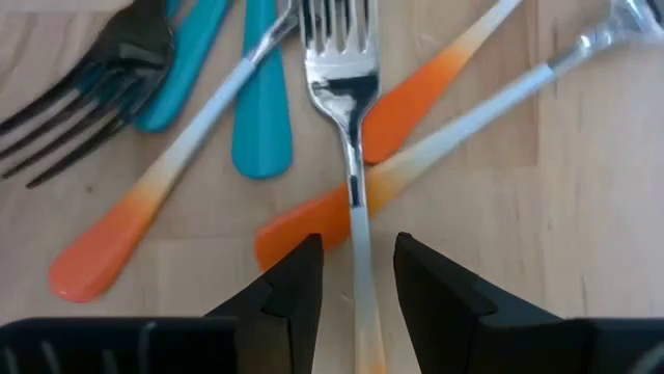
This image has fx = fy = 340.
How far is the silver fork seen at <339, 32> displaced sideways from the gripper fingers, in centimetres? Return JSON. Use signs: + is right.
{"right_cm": -0.7}
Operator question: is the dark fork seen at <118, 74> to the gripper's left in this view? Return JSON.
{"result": true}
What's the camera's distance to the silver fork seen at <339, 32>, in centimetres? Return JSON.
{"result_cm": 11.2}
